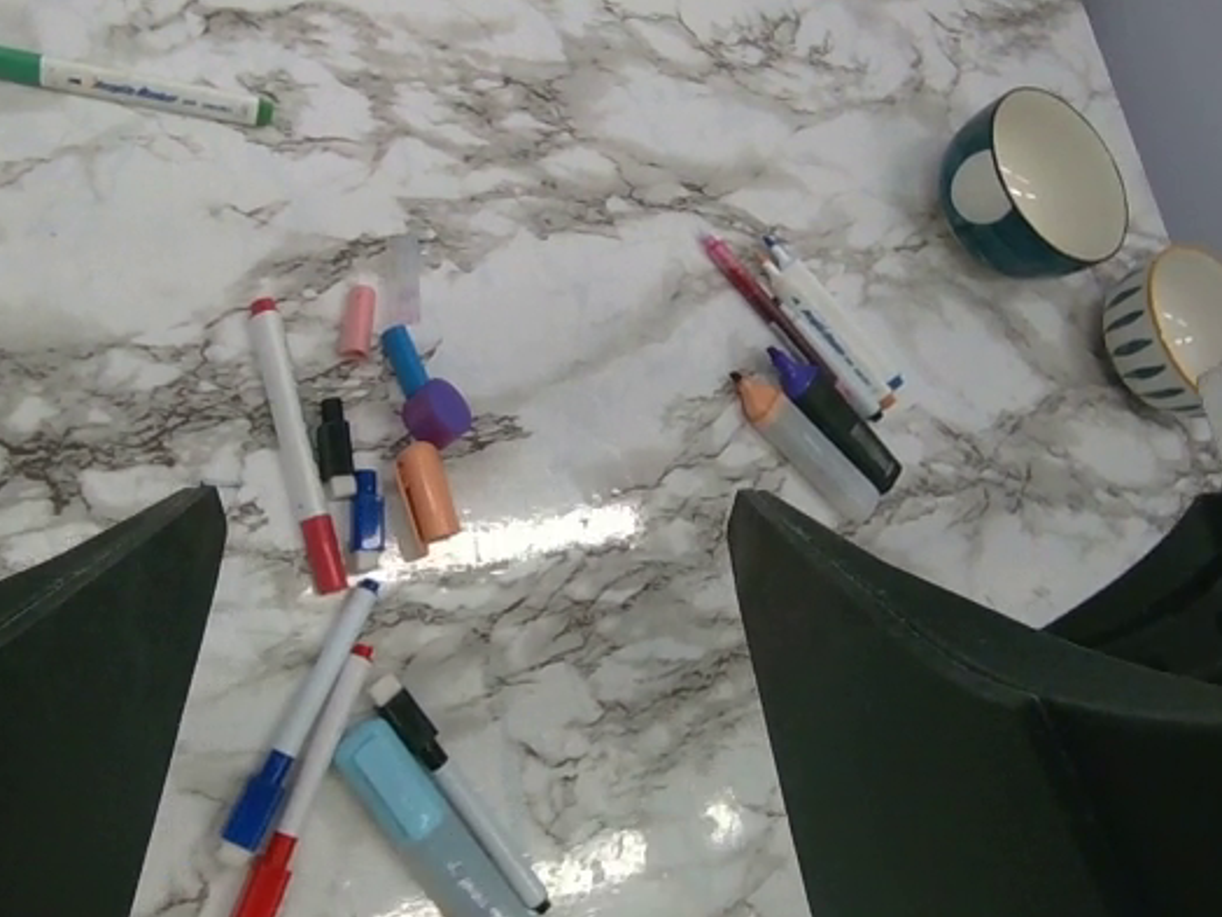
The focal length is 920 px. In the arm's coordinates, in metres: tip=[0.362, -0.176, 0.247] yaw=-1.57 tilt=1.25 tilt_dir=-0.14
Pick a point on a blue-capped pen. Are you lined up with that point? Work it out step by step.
Blue-capped pen: at (302, 722)
Where the gripper would land if it went straight down: (263, 633)
Offset right in the picture ~ 0.016 m
Offset up in the picture ~ -0.033 m
Picture right, in the arm's axes = (cos(yaw), sin(yaw)) = (cos(-1.57), sin(-1.57)) = (0.001, -1.000)
Picture up, in the arm's axes = (-sin(yaw), cos(yaw)) = (1.000, 0.001)
Move = offset right * picture right + offset up * picture up = 0.016 * (0.001, -1.000) + (-0.033) * (1.000, 0.001) = (-0.033, -0.016) m
New position = tip + move = (0.362, -0.176) + (-0.033, -0.016) = (0.329, -0.192) m
Length of the move = sqrt((-0.033)**2 + (-0.016)**2) = 0.037 m
Lined up (within 0.02 m)? 0.037 >= 0.02, so no
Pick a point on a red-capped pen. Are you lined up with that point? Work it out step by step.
Red-capped pen: at (295, 442)
Where the gripper would land if it went straight down: (263, 633)
Offset right in the picture ~ 0.005 m
Offset up in the picture ~ 0.073 m
Picture right, in the arm's axes = (cos(yaw), sin(yaw)) = (cos(-1.57), sin(-1.57)) = (0.001, -1.000)
Picture up, in the arm's axes = (-sin(yaw), cos(yaw)) = (1.000, 0.001)
Move = offset right * picture right + offset up * picture up = 0.005 * (0.001, -1.000) + 0.073 * (1.000, 0.001) = (0.073, -0.005) m
New position = tip + move = (0.362, -0.176) + (0.073, -0.005) = (0.435, -0.181) m
Length of the move = sqrt(0.073**2 + (-0.005)**2) = 0.073 m
Lined up (within 0.02 m)? 0.073 >= 0.02, so no
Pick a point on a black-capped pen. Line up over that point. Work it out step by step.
Black-capped pen: at (458, 792)
Where the gripper would land if it went straight down: (263, 633)
Offset right in the picture ~ 0.078 m
Offset up in the picture ~ -0.058 m
Picture right, in the arm's axes = (cos(yaw), sin(yaw)) = (cos(-1.57), sin(-1.57)) = (0.001, -1.000)
Picture up, in the arm's axes = (-sin(yaw), cos(yaw)) = (1.000, 0.001)
Move = offset right * picture right + offset up * picture up = 0.078 * (0.001, -1.000) + (-0.058) * (1.000, 0.001) = (-0.058, -0.078) m
New position = tip + move = (0.362, -0.176) + (-0.058, -0.078) = (0.304, -0.254) m
Length of the move = sqrt((-0.058)**2 + (-0.078)**2) = 0.097 m
Lined up to begin with (within 0.02 m)? 0.097 >= 0.02, so no
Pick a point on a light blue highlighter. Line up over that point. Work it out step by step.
Light blue highlighter: at (427, 831)
Where the gripper would land if it went straight down: (263, 633)
Offset right in the picture ~ 0.064 m
Offset up in the picture ~ -0.071 m
Picture right, in the arm's axes = (cos(yaw), sin(yaw)) = (cos(-1.57), sin(-1.57)) = (0.001, -1.000)
Picture up, in the arm's axes = (-sin(yaw), cos(yaw)) = (1.000, 0.001)
Move = offset right * picture right + offset up * picture up = 0.064 * (0.001, -1.000) + (-0.071) * (1.000, 0.001) = (-0.071, -0.064) m
New position = tip + move = (0.362, -0.176) + (-0.071, -0.064) = (0.291, -0.240) m
Length of the move = sqrt((-0.071)**2 + (-0.064)**2) = 0.096 m
Lined up to begin with (within 0.02 m)? 0.096 >= 0.02, so no
